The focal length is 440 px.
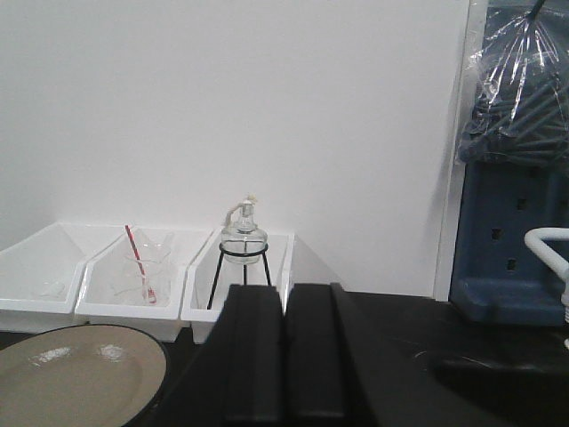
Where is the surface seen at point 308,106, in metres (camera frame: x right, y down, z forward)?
(0.045, -0.166, 0.779)

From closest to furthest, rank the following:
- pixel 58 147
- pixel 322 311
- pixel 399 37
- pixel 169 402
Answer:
1. pixel 169 402
2. pixel 322 311
3. pixel 399 37
4. pixel 58 147

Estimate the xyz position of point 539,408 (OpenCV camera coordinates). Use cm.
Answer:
(37.2, 30.3, 64.6)

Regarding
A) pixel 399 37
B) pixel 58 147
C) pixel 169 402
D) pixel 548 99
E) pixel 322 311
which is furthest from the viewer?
pixel 58 147

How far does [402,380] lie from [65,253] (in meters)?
0.898

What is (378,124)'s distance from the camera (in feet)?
2.554

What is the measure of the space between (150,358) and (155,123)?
0.438 m

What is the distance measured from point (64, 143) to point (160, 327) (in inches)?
16.02

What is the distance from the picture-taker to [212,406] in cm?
6.9

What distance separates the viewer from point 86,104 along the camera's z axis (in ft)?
2.648

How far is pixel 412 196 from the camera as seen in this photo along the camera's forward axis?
2.640 feet

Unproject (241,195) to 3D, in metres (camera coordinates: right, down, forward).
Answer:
(-0.080, -0.009, 0.830)

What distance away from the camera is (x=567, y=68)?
2.218 ft

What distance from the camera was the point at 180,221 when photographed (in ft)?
2.800

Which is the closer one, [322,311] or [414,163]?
[322,311]

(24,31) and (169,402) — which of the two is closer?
(169,402)

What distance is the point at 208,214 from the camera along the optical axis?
84.6 centimetres

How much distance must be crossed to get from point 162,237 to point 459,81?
0.605 metres

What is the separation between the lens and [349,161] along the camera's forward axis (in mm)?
798

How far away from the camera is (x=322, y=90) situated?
0.771 meters

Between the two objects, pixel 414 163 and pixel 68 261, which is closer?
pixel 414 163

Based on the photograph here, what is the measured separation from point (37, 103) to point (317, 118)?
512 mm

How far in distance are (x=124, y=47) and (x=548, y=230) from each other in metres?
0.744
